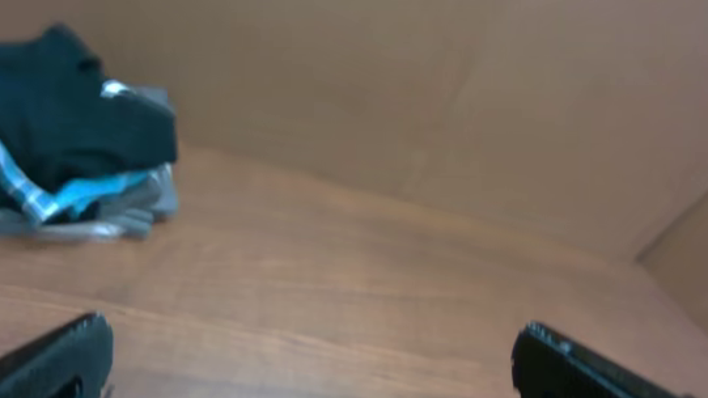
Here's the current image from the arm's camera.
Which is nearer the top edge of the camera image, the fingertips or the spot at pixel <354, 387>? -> The fingertips
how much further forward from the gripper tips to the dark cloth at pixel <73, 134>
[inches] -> 14.0 in
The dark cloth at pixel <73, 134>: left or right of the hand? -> Left
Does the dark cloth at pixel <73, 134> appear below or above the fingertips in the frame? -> Above
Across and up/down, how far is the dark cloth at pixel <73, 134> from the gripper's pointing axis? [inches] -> Left: 10.1 in / down: 2.9 in
